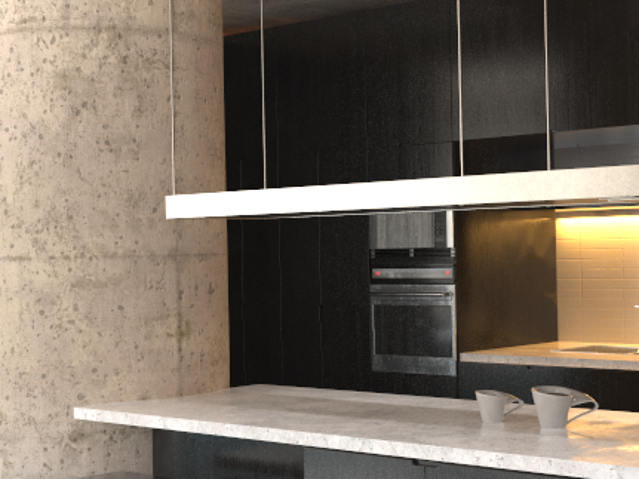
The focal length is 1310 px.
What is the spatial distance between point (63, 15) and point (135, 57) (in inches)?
13.2

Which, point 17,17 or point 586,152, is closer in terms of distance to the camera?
point 17,17

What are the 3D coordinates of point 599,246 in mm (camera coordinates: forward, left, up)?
(8010, -1731, -46)

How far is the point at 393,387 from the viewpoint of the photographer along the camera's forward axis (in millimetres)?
7878

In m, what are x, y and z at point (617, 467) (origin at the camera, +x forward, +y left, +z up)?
(3.57, -0.82, -0.63)

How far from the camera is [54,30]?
5562 millimetres

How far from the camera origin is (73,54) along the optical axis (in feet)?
18.2

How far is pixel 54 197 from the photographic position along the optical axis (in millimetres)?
5559

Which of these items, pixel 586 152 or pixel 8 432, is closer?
pixel 8 432

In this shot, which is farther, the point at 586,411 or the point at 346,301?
the point at 346,301

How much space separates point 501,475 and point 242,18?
5.79 m

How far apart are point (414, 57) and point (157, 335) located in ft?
9.41

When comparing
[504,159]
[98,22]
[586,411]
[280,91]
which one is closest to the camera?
[586,411]

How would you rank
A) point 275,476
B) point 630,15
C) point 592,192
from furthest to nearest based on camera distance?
point 630,15, point 275,476, point 592,192

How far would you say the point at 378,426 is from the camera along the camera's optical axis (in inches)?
178

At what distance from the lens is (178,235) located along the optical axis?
18.6 ft

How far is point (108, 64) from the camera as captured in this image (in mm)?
5562

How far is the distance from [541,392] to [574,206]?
11.2 feet

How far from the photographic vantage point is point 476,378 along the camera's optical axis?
742cm

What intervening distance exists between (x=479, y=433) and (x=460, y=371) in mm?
3250

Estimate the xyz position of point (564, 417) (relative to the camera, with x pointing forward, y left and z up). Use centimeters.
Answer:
(432, -81, -59)

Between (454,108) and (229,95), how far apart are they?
1.97m

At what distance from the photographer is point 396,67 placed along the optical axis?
7841 mm
